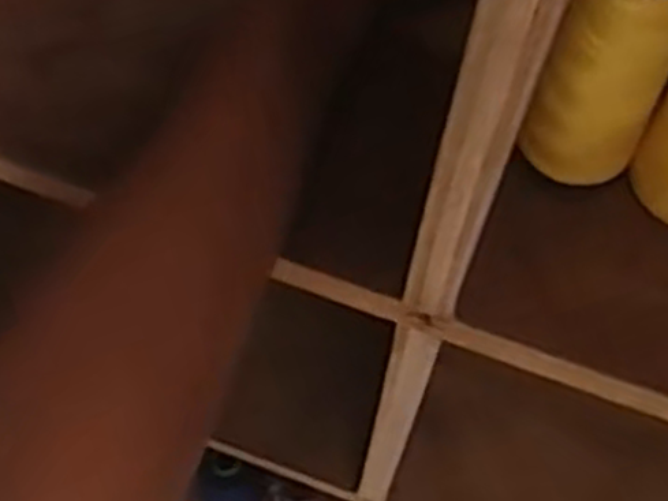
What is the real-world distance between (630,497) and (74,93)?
0.429 meters

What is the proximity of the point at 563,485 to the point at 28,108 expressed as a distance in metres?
0.416

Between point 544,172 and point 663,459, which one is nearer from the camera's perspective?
point 544,172

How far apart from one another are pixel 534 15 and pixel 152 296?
12.2 centimetres

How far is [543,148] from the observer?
1.177 feet

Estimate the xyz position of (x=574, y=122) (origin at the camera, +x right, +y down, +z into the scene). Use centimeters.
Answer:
(8.0, -4.3, 34.4)

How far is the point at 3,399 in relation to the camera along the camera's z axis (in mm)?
256

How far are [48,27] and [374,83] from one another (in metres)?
0.130

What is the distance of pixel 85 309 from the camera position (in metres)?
0.266

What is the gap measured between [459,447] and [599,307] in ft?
1.001

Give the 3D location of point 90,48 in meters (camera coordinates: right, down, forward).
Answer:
(-0.093, -0.078, 0.392)

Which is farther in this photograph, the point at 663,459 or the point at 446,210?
the point at 663,459

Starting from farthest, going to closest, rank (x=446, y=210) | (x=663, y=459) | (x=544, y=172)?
(x=663, y=459)
(x=544, y=172)
(x=446, y=210)

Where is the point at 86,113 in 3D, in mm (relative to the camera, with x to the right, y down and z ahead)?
(-92, -51, 381)

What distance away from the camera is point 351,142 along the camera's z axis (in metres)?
0.421

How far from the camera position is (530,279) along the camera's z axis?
36.3cm

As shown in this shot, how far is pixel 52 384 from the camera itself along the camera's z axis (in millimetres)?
256

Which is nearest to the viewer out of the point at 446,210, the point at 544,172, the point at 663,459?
the point at 446,210

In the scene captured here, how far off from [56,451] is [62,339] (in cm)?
3.1

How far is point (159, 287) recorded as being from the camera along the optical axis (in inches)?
10.61

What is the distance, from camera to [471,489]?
2.123 ft

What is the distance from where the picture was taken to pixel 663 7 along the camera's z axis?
0.289 m
